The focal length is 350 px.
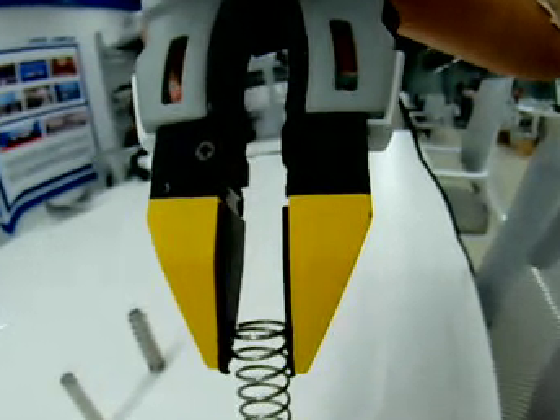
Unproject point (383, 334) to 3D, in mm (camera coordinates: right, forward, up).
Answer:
(86, 260, -99)

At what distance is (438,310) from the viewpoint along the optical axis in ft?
0.910

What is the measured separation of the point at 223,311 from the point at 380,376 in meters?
0.181

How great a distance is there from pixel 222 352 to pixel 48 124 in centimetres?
259.8

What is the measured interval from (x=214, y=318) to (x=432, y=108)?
5.347 metres

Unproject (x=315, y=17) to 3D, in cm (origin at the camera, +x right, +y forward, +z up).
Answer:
(1.1, 9.2, 5.9)

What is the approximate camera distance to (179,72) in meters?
0.100

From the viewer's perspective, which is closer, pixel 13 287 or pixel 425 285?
pixel 425 285

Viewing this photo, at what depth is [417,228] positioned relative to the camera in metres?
0.455

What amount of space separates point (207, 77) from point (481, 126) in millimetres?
1318

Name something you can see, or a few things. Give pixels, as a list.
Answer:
- spring [262, 386]

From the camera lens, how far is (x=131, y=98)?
277.9 cm

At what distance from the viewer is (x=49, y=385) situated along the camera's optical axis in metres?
0.237

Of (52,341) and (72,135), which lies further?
(72,135)

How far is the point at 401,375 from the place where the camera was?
21.4 cm

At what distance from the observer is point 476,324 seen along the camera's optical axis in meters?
0.249

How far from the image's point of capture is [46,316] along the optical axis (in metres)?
0.360

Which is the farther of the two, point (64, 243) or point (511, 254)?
point (64, 243)
